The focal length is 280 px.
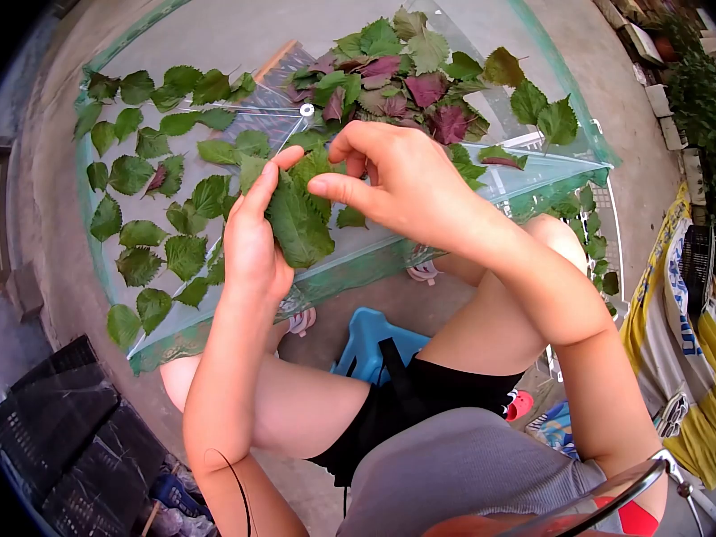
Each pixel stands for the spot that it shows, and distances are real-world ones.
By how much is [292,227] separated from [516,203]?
0.741 ft

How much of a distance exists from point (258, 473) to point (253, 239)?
0.885 feet

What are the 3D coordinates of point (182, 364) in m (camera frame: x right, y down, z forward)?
(-0.212, 0.112, 0.263)

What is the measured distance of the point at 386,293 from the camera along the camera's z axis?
79.0 centimetres

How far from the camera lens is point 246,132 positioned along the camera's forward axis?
40.6cm

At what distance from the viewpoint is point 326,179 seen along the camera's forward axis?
0.19 metres

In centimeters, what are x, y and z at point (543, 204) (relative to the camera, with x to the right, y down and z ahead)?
(44.4, -15.8, 53.7)

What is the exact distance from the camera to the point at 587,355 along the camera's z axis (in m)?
0.20

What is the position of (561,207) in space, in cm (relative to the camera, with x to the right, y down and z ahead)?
(48.9, -15.2, 51.6)

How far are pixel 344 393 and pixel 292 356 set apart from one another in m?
0.41

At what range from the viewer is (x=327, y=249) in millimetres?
246

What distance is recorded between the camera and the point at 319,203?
0.754 feet

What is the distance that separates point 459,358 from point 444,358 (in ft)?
0.13

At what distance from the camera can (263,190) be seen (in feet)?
0.67

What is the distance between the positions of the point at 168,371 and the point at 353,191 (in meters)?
0.30

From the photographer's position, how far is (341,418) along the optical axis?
0.39 meters

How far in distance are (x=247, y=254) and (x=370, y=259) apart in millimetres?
116

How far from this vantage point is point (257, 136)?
41.9 cm
